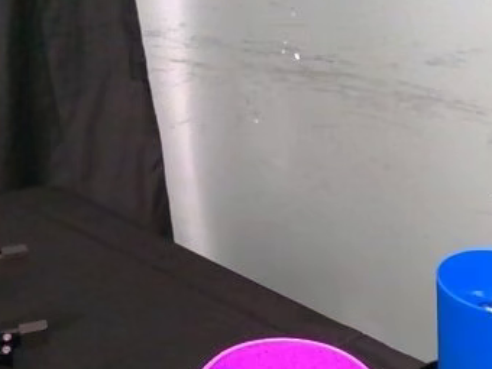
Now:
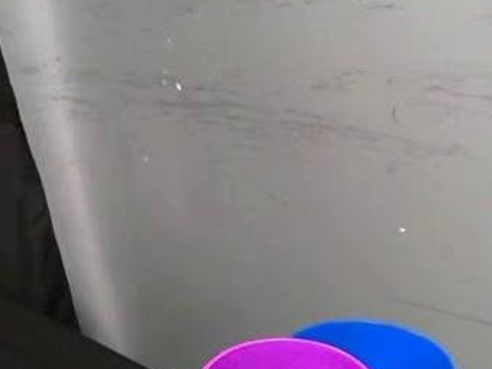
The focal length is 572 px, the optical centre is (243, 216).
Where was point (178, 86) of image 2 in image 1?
[297, 55]
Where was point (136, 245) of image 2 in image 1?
[238, 199]
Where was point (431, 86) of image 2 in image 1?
out of view
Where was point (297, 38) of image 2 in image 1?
[417, 17]
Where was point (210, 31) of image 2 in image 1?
[334, 7]
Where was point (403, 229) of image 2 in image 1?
out of view
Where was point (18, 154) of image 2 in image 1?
[142, 108]
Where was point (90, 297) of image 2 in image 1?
[187, 244]
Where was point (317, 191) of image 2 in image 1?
[420, 157]
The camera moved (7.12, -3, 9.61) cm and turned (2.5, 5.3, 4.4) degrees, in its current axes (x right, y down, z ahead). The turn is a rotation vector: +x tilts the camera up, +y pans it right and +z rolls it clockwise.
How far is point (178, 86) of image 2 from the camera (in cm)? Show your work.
In image 1: (297, 55)
Lens distortion: small
With the camera's turn undone = (297, 55) rotated by (-2.5, -5.3, -4.4) degrees = (232, 81)
Parallax in x = 232 − 178 = 54 px
Pixels from centre = 232 − 243 = -11 px
Depth = (focal length × move right − pixels from centre × move ahead) ÷ parallax = (572 × 7.12 − (-11) × 9.61) ÷ 54 = (4072.64 − (-105.71)) ÷ 54 = 4178.35 ÷ 54 = 77.4 cm
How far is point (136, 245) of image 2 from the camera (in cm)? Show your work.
In image 1: (238, 199)
Lens distortion: small
With the camera's turn undone = (238, 199) rotated by (-2.5, -5.3, -4.4) degrees = (185, 226)
Parallax in x = 185 − 136 = 49 px
Pixels from centre = 185 − 243 = -58 px
Depth = (focal length × move right − pixels from centre × move ahead) ÷ parallax = (572 × 7.12 − (-58) × 9.61) ÷ 49 = (4072.64 − (-557.38)) ÷ 49 = 4630.02 ÷ 49 = 94.5 cm
